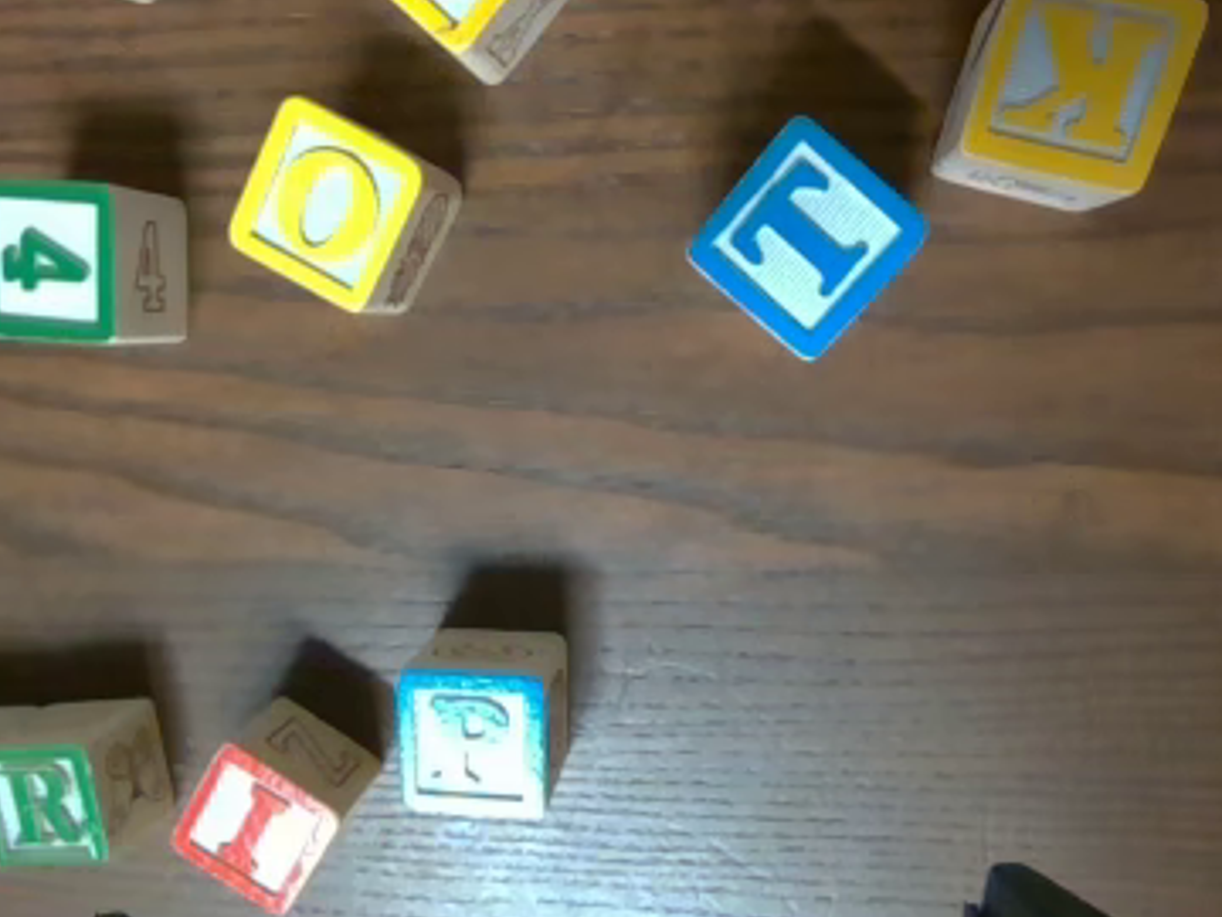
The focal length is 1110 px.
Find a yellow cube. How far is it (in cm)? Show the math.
Pixel: (1081, 56)
Opposite edges: (968, 55), (1168, 119)
Apparent span = √((1168 − 968)² + (119 − 55)²) = 210 px
True span ≈ 3.3 cm
Depth = focal length × true span ÷ apparent span = 1110 × 3.3 ÷ 210 = 17.4 cm
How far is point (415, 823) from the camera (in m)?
0.260
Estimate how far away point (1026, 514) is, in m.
0.219
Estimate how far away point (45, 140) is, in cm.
23.9
